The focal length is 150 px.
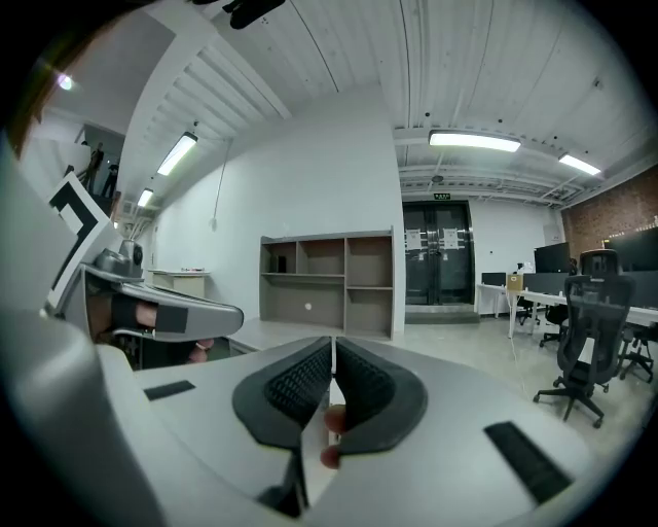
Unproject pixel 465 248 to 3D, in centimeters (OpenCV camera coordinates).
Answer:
(289.6, -28.6, 280.3)

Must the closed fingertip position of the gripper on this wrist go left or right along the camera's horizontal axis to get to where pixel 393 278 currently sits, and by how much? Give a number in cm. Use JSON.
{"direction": "right", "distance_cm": 30.5}

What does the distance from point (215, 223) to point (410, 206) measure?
3703 mm

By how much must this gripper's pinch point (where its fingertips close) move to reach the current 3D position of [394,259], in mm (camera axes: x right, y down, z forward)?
(312, -62, 639)

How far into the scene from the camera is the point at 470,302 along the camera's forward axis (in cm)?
269.7

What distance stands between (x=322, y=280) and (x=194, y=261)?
182.2cm

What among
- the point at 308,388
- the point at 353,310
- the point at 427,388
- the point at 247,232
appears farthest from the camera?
the point at 247,232

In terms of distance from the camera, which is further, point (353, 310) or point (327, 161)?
point (327, 161)

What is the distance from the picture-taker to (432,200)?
2.971m

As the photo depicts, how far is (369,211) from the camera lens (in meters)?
0.938

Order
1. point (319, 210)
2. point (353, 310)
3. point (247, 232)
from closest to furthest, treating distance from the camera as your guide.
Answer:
1. point (353, 310)
2. point (319, 210)
3. point (247, 232)

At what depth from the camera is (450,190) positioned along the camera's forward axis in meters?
2.528

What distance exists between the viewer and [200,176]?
1741 millimetres

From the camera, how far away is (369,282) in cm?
89.2

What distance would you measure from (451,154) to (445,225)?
1.622m

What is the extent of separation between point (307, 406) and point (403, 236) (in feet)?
3.062

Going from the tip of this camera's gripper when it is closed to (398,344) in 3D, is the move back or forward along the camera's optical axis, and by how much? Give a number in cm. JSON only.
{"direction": "forward", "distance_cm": 56.3}

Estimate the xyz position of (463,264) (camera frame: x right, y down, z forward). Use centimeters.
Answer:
(283.7, 5.3, 281.5)

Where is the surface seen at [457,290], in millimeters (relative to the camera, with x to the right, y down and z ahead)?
(2702, 637, 2839)

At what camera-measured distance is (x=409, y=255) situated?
10.695ft

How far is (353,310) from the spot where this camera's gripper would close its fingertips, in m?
0.856

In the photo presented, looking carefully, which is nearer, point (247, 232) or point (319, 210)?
point (319, 210)

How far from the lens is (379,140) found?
948 mm

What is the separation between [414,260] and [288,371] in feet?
11.969

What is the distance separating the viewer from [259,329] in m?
0.822

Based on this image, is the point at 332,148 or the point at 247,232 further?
the point at 247,232

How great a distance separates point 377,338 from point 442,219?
3440 mm
